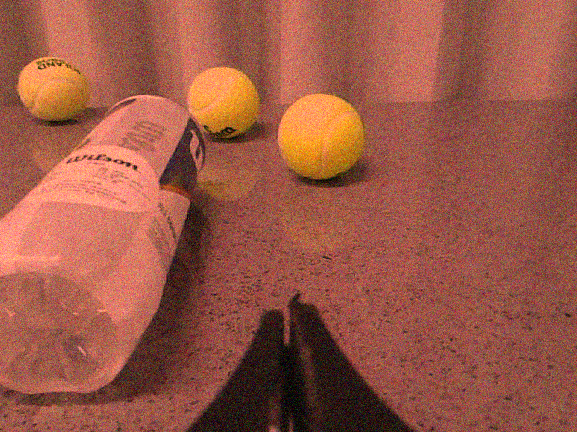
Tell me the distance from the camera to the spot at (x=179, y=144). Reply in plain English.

Close to 31.4 cm.

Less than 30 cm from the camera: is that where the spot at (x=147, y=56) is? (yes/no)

no

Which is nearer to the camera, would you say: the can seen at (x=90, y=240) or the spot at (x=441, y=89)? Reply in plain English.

Pretty sure it's the can seen at (x=90, y=240).

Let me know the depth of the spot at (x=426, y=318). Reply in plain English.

I'd say 26.5 cm.

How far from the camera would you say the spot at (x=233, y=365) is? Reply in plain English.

About 23.6 cm.

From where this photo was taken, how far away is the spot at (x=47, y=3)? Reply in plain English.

The camera is 59.4 cm from the spot at (x=47, y=3).

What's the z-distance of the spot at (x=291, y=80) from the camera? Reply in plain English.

I'd say 64.0 cm.

